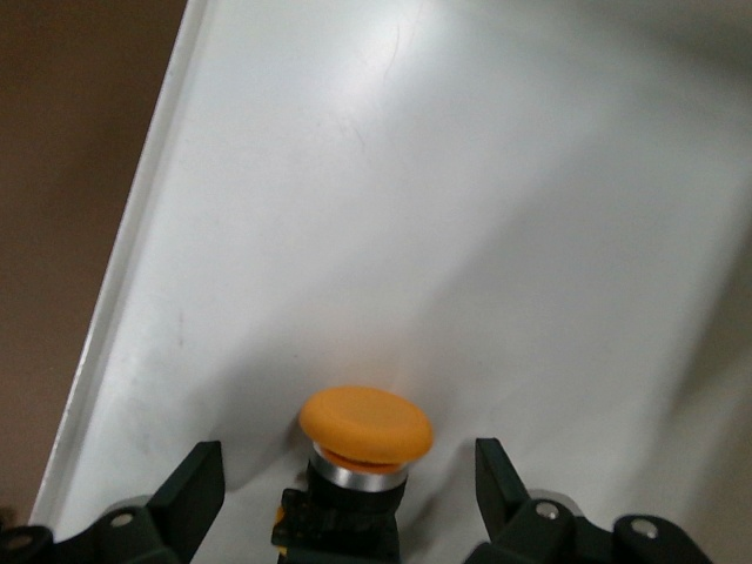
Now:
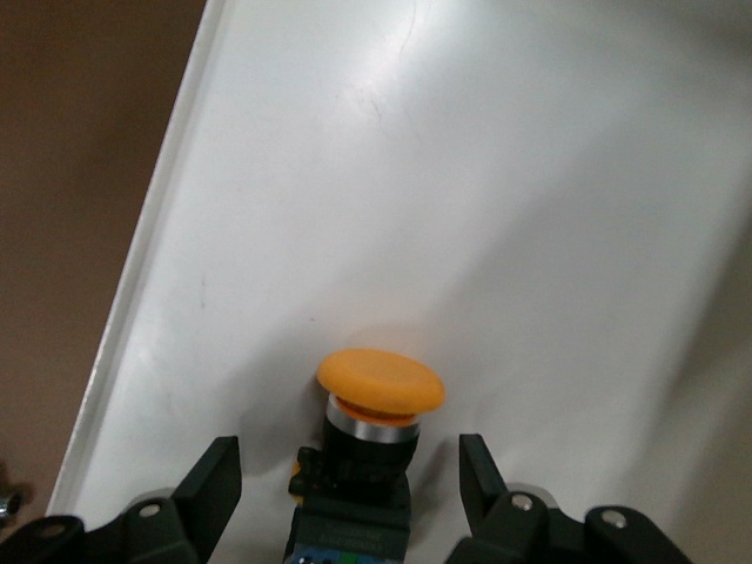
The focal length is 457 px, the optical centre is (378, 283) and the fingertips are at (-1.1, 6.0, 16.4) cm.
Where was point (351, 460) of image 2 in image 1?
[336, 509]
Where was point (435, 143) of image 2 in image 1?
[421, 172]
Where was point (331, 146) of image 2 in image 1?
[313, 174]
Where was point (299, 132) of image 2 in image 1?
[279, 159]
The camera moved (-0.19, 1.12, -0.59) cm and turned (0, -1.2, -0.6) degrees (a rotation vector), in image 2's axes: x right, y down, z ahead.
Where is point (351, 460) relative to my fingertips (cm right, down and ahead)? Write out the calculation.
Same point in image 1: (336, 509)
Lens distortion: small
Without the rotation = (336, 509) rotated by (0, 1.2, 0.6) degrees = (343, 508)
Disparity in y = 508 − 460 = 48 px
Pixels from centre = 508 − 283 = 225 px
Depth = (focal length × move down − pixels from centre × move ahead) / disparity = (457 × 1.12 − 225 × (-0.59)) / 48 = (511.84 − (-132.75)) / 48 = 644.59 / 48 = 13.4 cm
Right of the camera = (x − centre x) × depth / focal length = (351 − 378) × 13.4 / 457 = -0.8 cm
Down from the camera = (y − centre y) × depth / focal length = (460 − 283) × 13.4 / 457 = 5.2 cm
Offset = (right, down, depth) − fingertips = (-0.8, 5.2, 13.4) − (-1.1, 6.0, 16.4) = (0.3, -0.8, -3.0) cm
Between the fingers? maybe
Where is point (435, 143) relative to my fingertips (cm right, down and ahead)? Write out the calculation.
Same point in image 1: (421, 172)
Lens distortion: small
Without the rotation = (421, 172) rotated by (0, 1.2, 0.6) degrees = (432, 172)
Disparity in y = 172 − 143 = 29 px
Pixels from centre = 172 − 283 = -111 px
Depth = (focal length × move down − pixels from centre × move ahead) / disparity = (457 × 1.12 − (-111) × (-0.59)) / 29 = (511.84 − 65.49) / 29 = 446.35 / 29 = 15.4 cm
Right of the camera = (x − centre x) × depth / focal length = (435 − 378) × 15.4 / 457 = 1.9 cm
Down from the camera = (y − centre y) × depth / focal length = (143 − 283) × 15.4 / 457 = -4.7 cm
Offset = (right, down, depth) − fingertips = (1.9, -4.7, 15.4) − (-1.1, 6.0, 16.4) = (3.0, -10.7, -1.0) cm
Between the fingers? no
